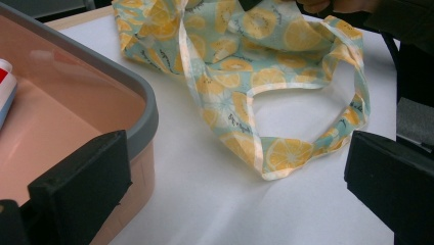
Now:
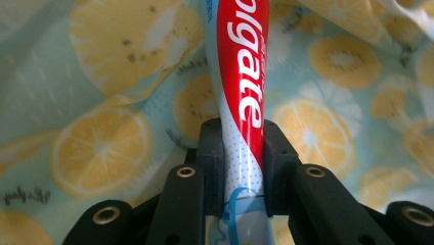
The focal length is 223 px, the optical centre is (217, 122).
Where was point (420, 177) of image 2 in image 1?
[319, 90]
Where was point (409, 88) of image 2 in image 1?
[318, 70]
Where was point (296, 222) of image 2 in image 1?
on the gripper
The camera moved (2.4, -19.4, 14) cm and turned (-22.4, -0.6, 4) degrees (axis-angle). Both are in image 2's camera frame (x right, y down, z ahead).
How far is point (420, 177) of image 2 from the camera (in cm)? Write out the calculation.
Same point in image 1: (319, 90)
Lens distortion: small
Corrected for the turn = (319, 90) rotated by (22.4, 0.6, -4) degrees = (332, -19)
Parallax in y = -19 - 177 = -196 px
Pixels from centre = -19 - 122 = -141 px
Depth = (focal length * move down - pixels from centre * move ahead) / parallax = (223 * (-19.4) - (-141) * 14) / (-196) = (-4326.2 - (-1974)) / (-196) = -2352.2 / (-196) = 12.0 cm
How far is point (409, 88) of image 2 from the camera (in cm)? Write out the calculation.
Same point in image 1: (318, 70)
Lens distortion: small
Corrected for the turn = (318, 70) rotated by (22.4, 0.6, -4) degrees = (334, -47)
Parallax in y = -47 - 88 = -135 px
Pixels from centre = -47 - 122 = -169 px
Depth = (focal length * move down - pixels from centre * move ahead) / parallax = (223 * (-19.4) - (-169) * 14) / (-135) = (-4326.2 - (-2366)) / (-135) = -1960.2 / (-135) = 14.5 cm
